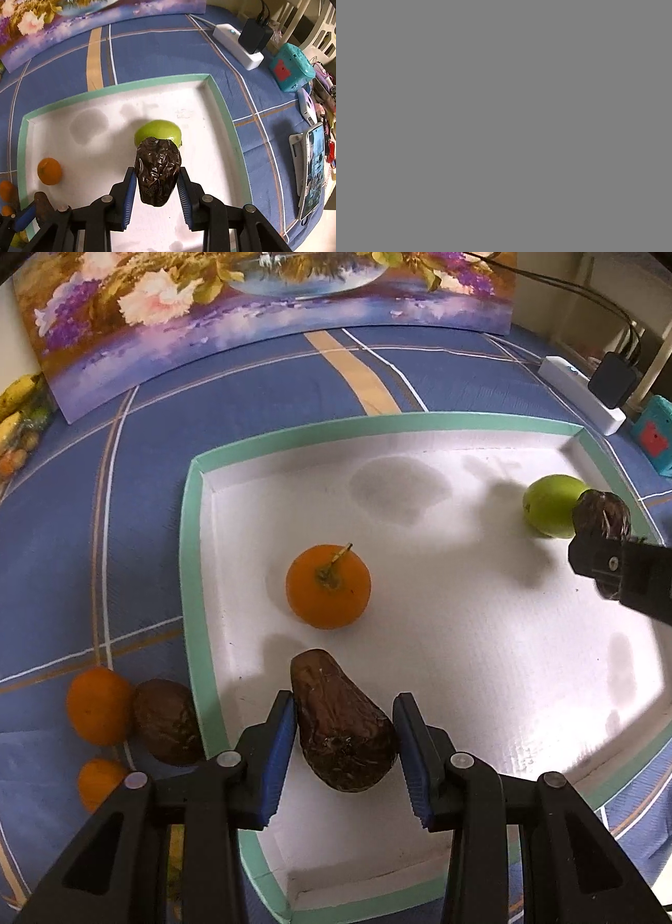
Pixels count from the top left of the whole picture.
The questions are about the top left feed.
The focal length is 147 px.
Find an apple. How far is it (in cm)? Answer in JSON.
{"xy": [155, 129], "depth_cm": 14.2}
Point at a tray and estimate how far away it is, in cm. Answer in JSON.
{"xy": [117, 90], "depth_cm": 17.4}
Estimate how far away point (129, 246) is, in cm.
13.4
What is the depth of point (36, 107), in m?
0.192
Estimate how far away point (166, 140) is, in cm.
11.1
